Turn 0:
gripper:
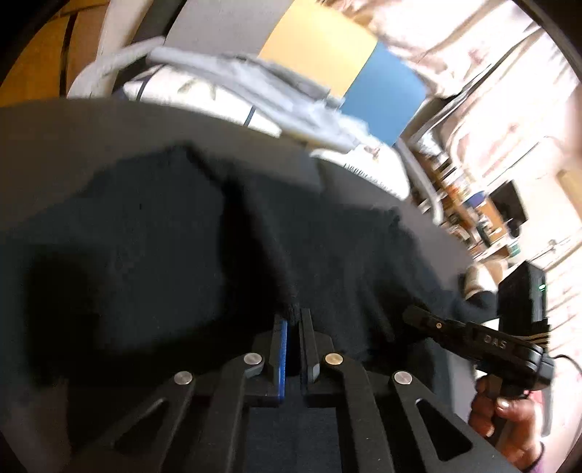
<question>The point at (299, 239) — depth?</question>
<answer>0.206 m</answer>
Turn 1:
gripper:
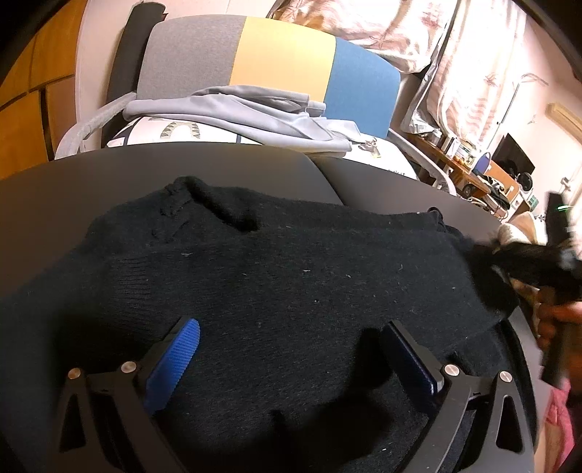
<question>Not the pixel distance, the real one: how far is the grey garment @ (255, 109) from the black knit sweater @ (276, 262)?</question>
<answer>0.656 m</answer>
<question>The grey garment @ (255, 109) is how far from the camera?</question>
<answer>0.599 m</answer>
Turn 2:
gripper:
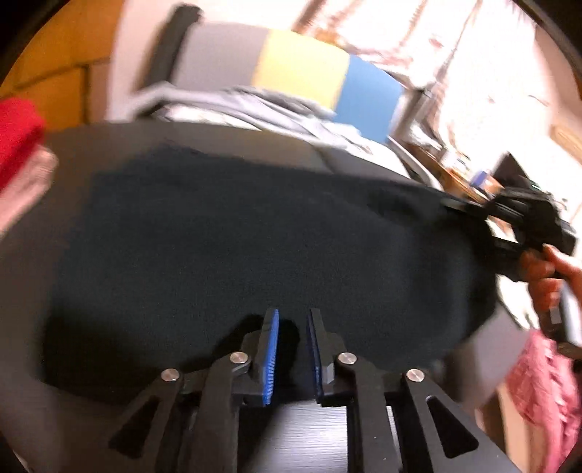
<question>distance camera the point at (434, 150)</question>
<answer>1.185 m</answer>
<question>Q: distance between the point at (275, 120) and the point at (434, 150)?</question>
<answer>1.176 m</answer>
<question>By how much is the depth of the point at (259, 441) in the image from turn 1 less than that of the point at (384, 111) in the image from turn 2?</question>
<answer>0.853 m</answer>
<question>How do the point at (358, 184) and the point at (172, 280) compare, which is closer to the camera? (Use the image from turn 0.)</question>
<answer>the point at (172, 280)</answer>
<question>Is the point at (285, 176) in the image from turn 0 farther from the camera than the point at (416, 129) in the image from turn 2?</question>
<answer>no</answer>
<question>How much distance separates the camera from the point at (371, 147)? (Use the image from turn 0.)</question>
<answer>0.750 m</answer>
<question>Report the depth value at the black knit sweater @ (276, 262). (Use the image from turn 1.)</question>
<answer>0.155 m</answer>
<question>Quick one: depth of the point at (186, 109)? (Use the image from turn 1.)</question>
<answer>0.511 m</answer>
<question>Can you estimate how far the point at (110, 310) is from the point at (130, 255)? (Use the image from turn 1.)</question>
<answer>0.045 m</answer>
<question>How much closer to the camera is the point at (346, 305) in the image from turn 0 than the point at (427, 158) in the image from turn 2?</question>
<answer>0.999 m</answer>
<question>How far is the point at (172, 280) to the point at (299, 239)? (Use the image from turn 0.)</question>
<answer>0.118 m</answer>
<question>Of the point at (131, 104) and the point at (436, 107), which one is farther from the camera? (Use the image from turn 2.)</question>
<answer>the point at (436, 107)</answer>
